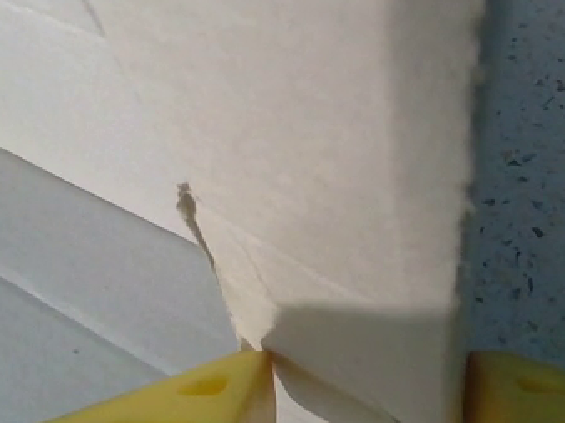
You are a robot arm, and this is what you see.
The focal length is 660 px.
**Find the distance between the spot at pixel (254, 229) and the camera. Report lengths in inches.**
The distance from the camera to the spot at pixel (254, 229) is 2.7 inches.

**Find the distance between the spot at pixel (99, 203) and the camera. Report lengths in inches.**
The distance from the camera to the spot at pixel (99, 203) is 7.2 inches.

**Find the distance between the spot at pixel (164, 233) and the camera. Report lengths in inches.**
The distance from the camera to the spot at pixel (164, 233) is 6.8 inches.

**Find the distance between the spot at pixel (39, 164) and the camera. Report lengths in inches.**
The distance from the camera to the spot at pixel (39, 164) is 7.4 inches.

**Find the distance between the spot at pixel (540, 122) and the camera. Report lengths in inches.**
The distance from the camera to the spot at pixel (540, 122) is 6.5 inches.

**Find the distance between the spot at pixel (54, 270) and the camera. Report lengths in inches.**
The distance from the camera to the spot at pixel (54, 270) is 6.9 inches.

